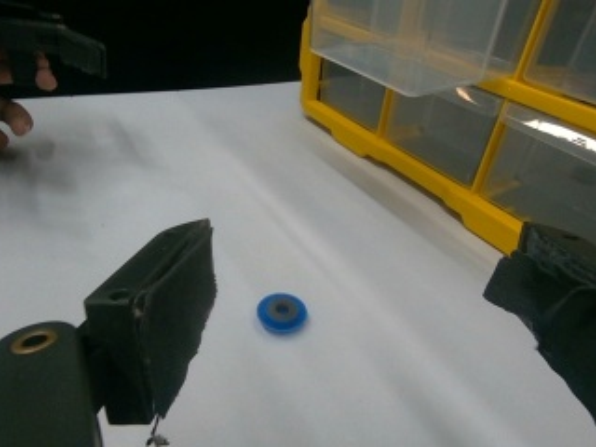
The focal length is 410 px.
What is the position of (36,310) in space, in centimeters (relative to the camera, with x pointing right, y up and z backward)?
(-14.6, -4.8, -23.4)

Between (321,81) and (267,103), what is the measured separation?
0.303ft

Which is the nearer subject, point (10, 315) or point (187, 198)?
point (10, 315)

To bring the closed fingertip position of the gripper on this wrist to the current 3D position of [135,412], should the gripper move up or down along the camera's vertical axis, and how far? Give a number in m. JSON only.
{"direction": "down", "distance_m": 0.026}

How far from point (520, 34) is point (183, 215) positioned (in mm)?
277

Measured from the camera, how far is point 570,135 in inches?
9.93

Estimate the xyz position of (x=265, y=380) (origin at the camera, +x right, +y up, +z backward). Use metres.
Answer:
(-0.016, -0.080, -0.207)

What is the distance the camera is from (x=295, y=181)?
0.377 m

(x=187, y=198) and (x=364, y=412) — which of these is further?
(x=187, y=198)

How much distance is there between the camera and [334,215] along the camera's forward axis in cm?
33.8

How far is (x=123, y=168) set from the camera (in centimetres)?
37.1

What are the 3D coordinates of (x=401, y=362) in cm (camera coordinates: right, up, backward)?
(5.8, -7.7, -22.2)

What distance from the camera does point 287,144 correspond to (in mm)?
444

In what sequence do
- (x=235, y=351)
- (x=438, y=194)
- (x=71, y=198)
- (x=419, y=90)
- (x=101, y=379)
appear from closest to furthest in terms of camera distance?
(x=101, y=379)
(x=235, y=351)
(x=419, y=90)
(x=71, y=198)
(x=438, y=194)

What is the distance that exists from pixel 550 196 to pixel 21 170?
0.423 meters

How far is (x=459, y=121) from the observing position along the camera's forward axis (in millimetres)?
329

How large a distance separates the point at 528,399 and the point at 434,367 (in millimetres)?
50

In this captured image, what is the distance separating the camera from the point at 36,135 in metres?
0.410

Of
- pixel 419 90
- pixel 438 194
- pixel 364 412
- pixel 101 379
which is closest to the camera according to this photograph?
pixel 101 379

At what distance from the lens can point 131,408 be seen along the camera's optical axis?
0.231ft

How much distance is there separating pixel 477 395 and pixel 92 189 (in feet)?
1.038

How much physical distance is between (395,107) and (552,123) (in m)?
0.154

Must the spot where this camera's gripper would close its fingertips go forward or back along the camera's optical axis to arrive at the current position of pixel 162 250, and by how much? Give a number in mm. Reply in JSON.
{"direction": "back", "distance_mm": 29}

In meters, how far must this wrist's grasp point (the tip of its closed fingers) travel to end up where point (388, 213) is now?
0.243

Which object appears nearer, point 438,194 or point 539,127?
point 539,127

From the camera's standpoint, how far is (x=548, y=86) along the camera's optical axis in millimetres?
263

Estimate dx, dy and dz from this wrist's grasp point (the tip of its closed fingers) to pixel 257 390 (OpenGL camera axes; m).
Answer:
(-0.035, -0.077, -0.091)
